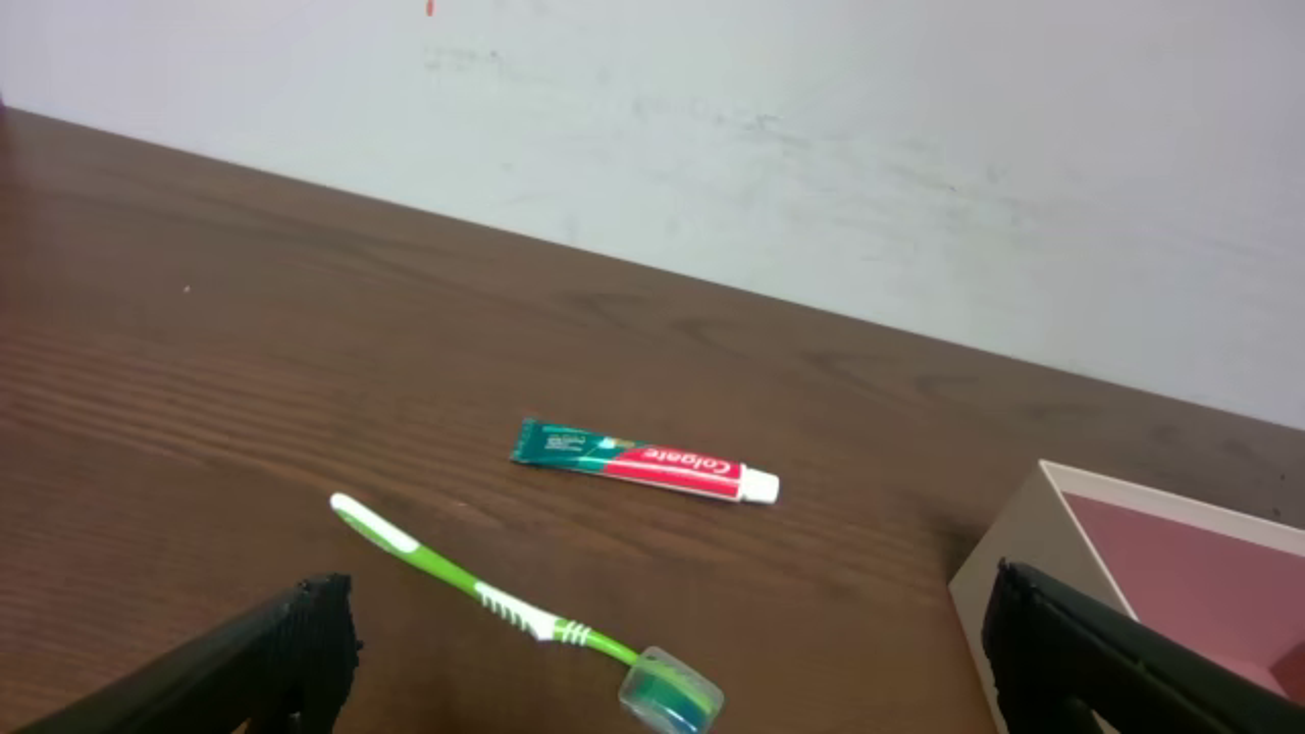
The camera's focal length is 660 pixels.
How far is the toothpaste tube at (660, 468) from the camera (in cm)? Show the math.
Real size ≈ 14.6 cm
Endpoints: (519, 439), (777, 493)
Size in pixels = sqrt((777 - 519)^2 + (493 - 439)^2) = 264 px
Depth = focal length * real size / size in pixels = 660 * 14.6 / 264 = 36.5 cm
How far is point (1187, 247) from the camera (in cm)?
58.3
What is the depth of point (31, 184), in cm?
48.0
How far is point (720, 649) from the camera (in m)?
0.292
